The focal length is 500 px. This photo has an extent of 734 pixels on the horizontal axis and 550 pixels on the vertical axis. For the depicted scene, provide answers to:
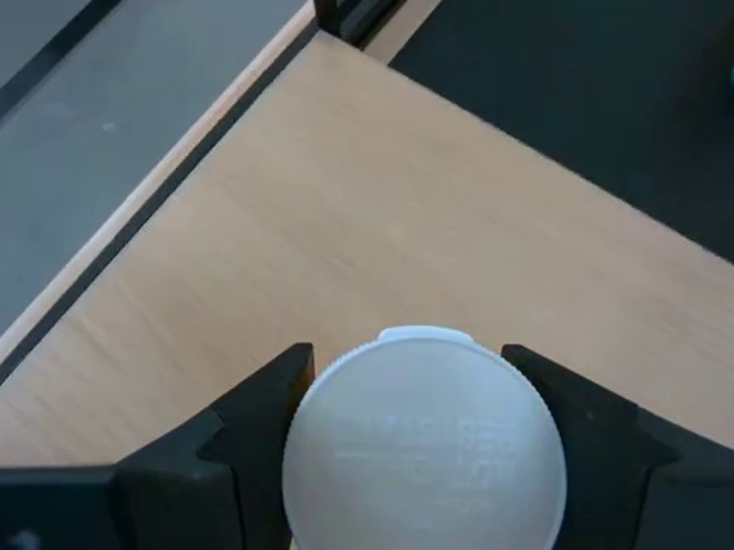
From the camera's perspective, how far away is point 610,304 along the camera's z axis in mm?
171

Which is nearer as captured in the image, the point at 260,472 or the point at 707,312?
the point at 260,472

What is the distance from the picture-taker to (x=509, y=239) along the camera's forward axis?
0.18 metres

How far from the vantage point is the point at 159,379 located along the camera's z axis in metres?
0.17

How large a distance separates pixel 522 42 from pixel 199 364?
0.729ft

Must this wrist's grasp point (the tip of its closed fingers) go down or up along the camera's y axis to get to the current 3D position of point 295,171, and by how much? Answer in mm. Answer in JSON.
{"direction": "up", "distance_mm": 61}

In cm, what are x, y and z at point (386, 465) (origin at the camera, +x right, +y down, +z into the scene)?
(0.3, 2.7, 7.0)

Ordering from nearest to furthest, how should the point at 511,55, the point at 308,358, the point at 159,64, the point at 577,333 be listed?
1. the point at 308,358
2. the point at 577,333
3. the point at 511,55
4. the point at 159,64

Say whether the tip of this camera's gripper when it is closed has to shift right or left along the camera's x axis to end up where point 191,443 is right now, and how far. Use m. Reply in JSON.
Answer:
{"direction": "left", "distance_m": 0.032}

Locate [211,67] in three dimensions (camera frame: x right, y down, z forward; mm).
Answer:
(-337, -449, 1070)

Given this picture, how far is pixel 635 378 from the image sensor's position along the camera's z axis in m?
0.16

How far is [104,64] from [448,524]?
127.8 centimetres

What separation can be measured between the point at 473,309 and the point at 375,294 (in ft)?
0.12

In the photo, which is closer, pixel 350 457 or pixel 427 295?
pixel 350 457

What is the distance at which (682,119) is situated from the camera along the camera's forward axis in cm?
24.0

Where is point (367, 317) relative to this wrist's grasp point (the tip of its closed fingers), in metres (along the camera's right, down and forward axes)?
(-0.009, -0.005, 0.067)

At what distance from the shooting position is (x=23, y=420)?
0.17 meters

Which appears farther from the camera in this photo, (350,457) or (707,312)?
(707,312)

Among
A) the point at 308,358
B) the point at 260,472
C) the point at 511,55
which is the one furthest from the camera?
the point at 511,55

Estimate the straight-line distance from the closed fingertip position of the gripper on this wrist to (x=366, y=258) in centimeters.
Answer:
8.0

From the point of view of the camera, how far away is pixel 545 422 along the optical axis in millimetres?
73

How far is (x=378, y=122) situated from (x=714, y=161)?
6.37 inches

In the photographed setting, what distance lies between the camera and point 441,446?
0.232 ft

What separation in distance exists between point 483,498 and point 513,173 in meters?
0.14

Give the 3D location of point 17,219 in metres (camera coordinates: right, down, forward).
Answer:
(-0.704, -0.112, 0.984)

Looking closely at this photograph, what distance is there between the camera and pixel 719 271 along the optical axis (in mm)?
172

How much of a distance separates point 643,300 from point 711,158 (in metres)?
0.11
